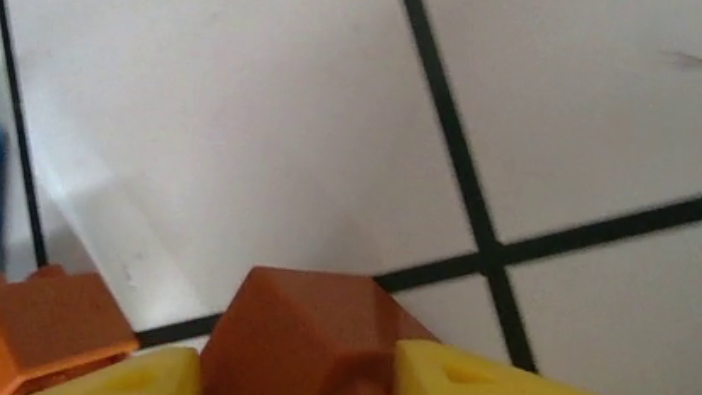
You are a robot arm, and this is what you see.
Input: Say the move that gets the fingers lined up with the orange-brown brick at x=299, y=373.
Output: About 0.0 cm to the right and 0.5 cm up.
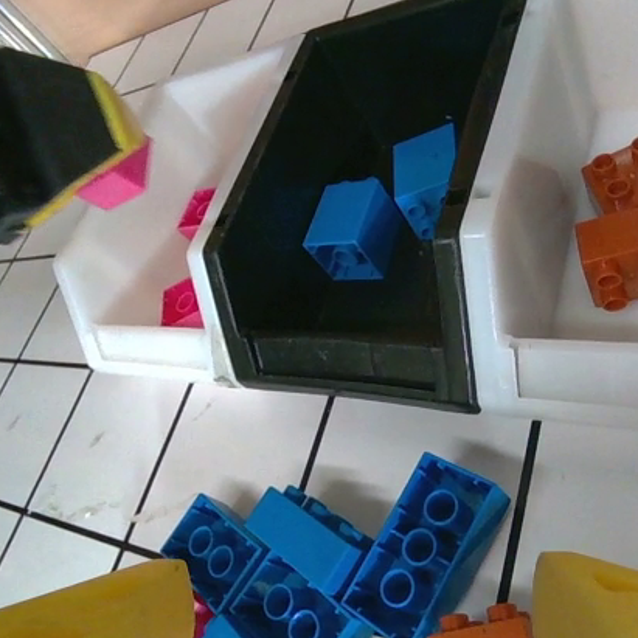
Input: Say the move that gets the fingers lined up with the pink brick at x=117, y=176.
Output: About 10.8 cm to the left and 2.4 cm up.
